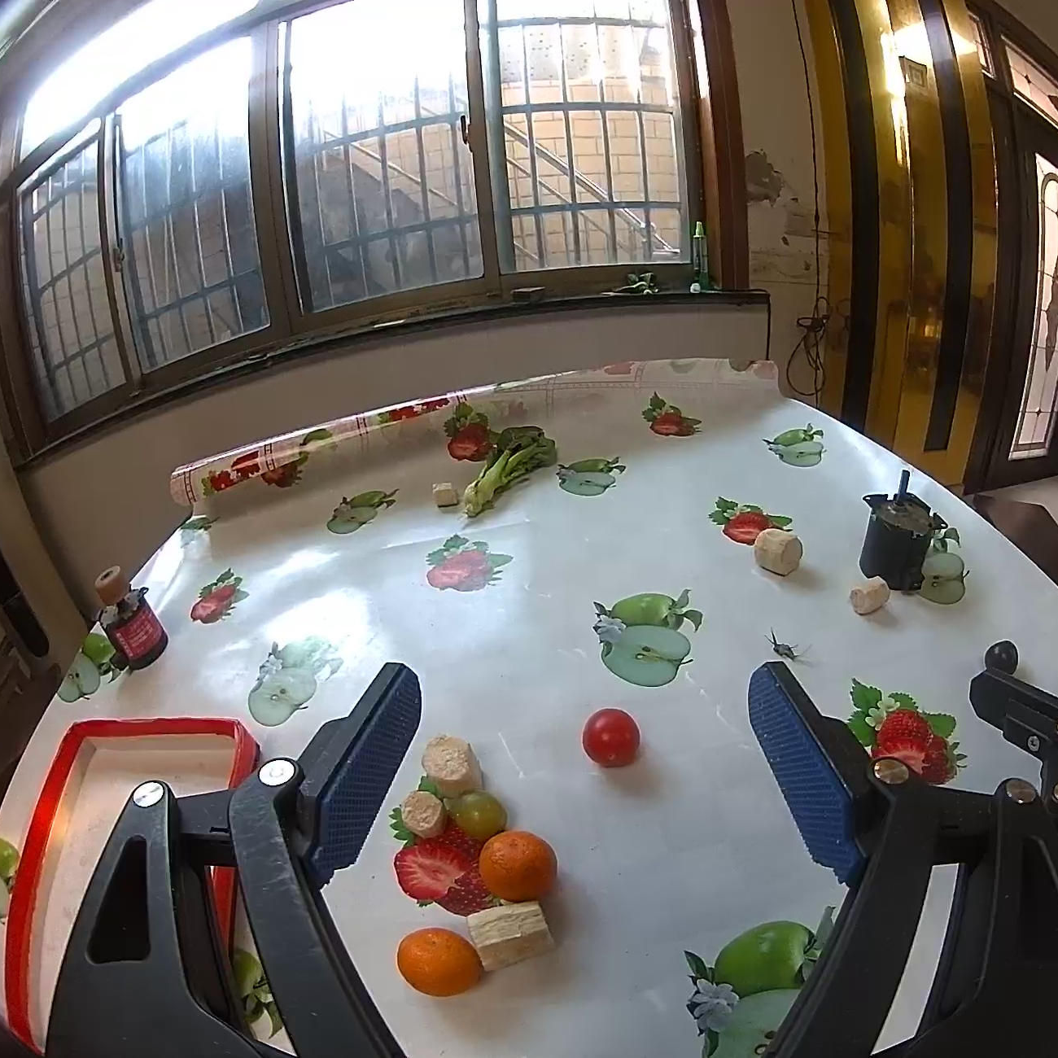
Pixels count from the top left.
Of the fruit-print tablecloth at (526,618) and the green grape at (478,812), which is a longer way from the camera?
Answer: The fruit-print tablecloth.
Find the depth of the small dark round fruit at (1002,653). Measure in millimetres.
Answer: 251 mm.
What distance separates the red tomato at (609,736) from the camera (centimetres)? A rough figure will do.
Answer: 25 cm.
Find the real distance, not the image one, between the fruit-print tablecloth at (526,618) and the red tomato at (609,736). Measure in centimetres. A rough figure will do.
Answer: 14 cm.
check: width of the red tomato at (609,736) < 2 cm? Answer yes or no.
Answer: No.
